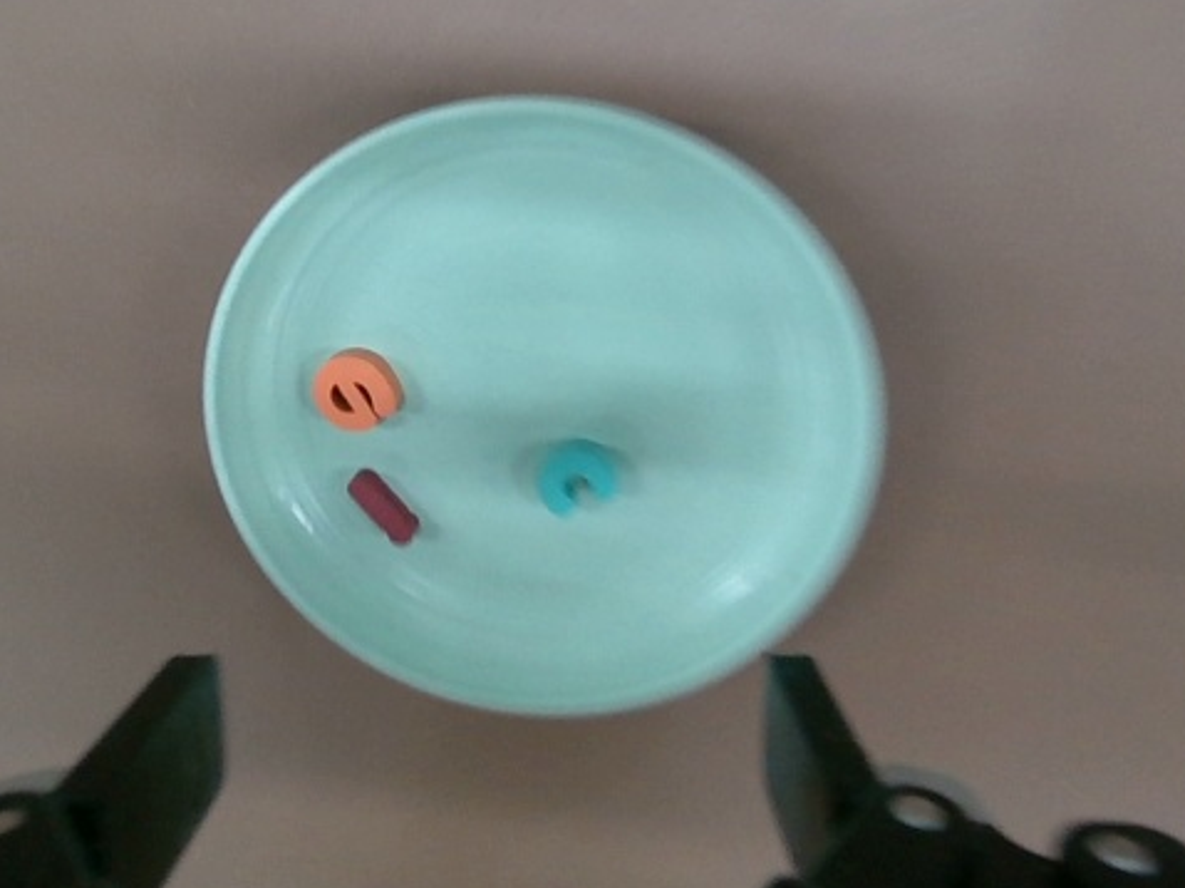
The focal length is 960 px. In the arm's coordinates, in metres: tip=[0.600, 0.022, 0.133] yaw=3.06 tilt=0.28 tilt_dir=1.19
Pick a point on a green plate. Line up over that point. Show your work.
Green plate: pixel (566, 269)
Going straight down, the gripper lands at: (560, 357)
Offset right in the picture ≈ 0.003 m
Offset up in the picture ≈ 0.028 m
Picture right, in the arm's axes = (cos(yaw), sin(yaw)) = (cos(3.06), sin(3.06)) = (-0.997, 0.082)
Picture up, in the arm's axes = (-sin(yaw), cos(yaw)) = (-0.082, -0.997)
Move = offset right × picture right + offset up × picture up = 0.003 × (-0.997, 0.082) + 0.028 × (-0.082, -0.997) = (-0.005, -0.028) m
New position = tip + move = (0.600, 0.022) + (-0.005, -0.028) = (0.595, -0.006) m
Length of the move = √((-0.005)² + (-0.028)²) = 0.028 m
Already lined up (within 0.02 m)? 0.028 ≥ 0.02, so no
